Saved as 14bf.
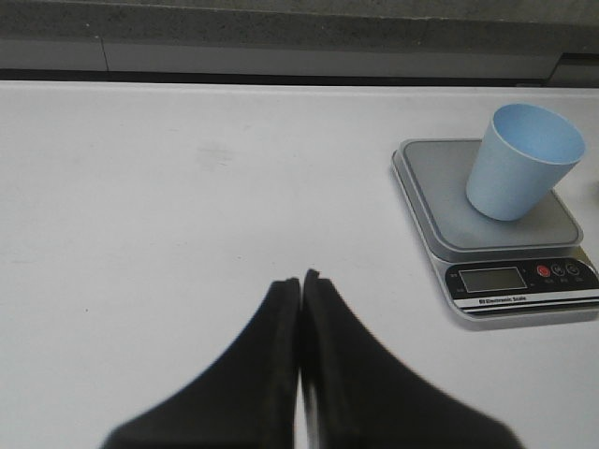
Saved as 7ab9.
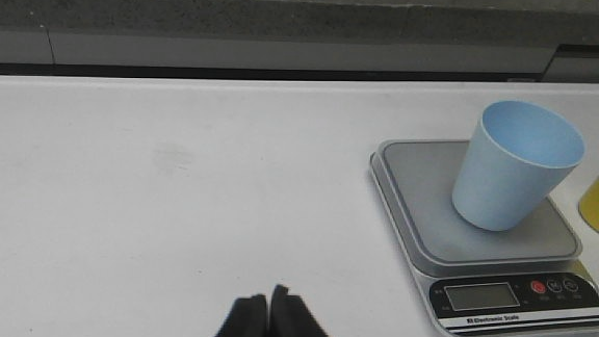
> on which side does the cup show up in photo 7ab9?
right
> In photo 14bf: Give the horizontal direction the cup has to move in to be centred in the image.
left
